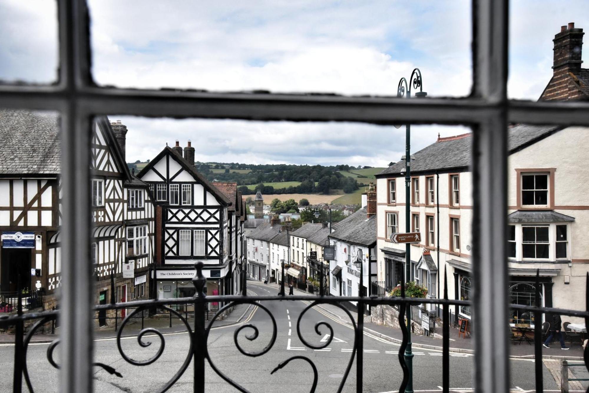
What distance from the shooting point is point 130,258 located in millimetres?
17188

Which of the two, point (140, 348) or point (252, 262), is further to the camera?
point (252, 262)

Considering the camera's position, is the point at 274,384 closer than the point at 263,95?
No

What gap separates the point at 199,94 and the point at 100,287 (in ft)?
52.5

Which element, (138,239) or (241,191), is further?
(241,191)

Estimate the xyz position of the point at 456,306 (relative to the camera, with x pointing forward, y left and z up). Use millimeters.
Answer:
(2262, -841, -568)

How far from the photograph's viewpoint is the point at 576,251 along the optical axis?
13.5m

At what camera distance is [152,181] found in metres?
19.4

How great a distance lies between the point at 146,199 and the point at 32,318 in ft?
58.6

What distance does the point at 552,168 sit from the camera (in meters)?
13.1

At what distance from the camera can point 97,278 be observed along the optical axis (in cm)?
1412

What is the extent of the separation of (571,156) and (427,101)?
1460cm

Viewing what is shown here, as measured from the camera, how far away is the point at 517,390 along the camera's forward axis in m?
7.87

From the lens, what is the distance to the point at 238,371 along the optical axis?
916cm

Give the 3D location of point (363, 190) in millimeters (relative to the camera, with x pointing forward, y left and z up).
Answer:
(30312, -4823, 451)

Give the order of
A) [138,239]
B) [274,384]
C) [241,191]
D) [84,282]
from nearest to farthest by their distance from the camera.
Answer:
[84,282] → [274,384] → [138,239] → [241,191]

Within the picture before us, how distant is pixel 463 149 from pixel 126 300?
45.1 ft

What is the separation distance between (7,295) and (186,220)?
26.1ft

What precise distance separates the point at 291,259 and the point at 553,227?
27.0m

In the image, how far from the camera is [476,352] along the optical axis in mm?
852

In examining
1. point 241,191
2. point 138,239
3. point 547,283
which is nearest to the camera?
point 547,283

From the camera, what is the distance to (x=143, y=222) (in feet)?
59.3

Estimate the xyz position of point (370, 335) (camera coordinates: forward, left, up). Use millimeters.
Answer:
(14383, -2522, -4577)
